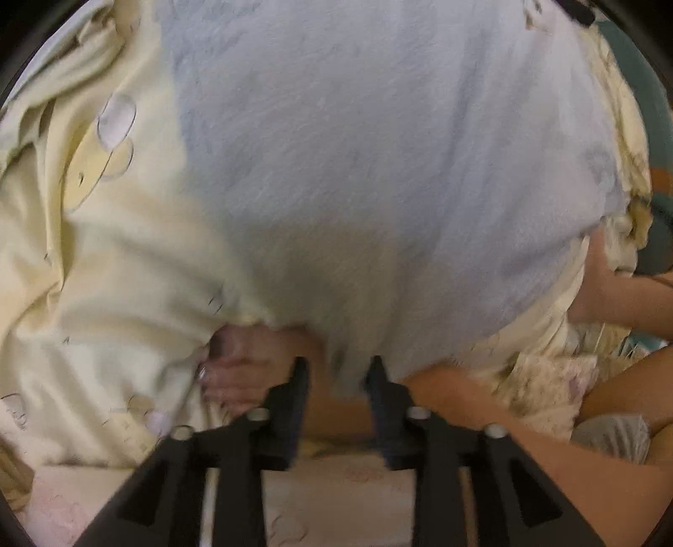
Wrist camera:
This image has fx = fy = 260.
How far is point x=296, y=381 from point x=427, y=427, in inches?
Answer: 2.3 inches.
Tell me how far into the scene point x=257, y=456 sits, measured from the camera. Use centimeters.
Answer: 7.1 centimeters.
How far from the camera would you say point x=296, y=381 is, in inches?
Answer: 4.2 inches.
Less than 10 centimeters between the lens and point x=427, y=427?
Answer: Yes.
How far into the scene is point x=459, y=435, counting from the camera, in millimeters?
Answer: 77 millimeters.
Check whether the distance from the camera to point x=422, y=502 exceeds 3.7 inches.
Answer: No.
